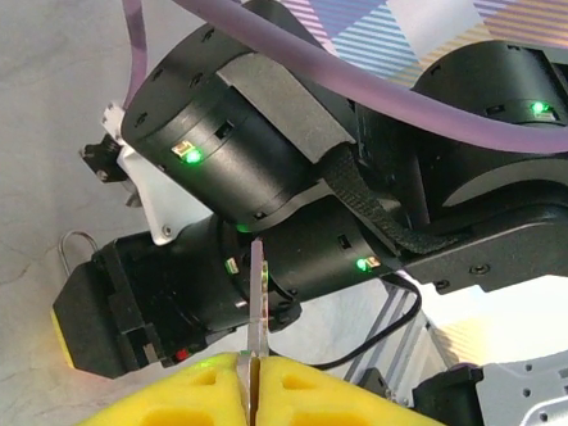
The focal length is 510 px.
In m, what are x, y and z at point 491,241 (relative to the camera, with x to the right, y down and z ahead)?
(0.064, 0.009, 0.161)

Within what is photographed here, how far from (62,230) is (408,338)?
49.9 centimetres

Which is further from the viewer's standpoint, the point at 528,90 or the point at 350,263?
the point at 350,263

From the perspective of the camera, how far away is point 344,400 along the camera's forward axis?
0.244ft

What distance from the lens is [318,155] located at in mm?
168

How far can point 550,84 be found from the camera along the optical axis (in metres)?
0.178

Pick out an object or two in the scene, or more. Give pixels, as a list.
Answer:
- thin key [255, 300]

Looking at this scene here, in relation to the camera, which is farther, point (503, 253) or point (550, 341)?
point (550, 341)

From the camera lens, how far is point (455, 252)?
166mm

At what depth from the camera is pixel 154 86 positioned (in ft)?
0.577

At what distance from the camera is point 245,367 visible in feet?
0.274

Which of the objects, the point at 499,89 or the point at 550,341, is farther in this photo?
the point at 550,341

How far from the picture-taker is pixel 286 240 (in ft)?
0.662

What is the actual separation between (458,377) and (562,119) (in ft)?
1.000

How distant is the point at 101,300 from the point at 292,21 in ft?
0.556

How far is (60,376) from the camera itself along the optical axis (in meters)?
0.284

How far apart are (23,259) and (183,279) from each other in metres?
0.120

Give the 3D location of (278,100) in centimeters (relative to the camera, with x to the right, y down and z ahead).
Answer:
(-0.2, -3.5, 15.4)
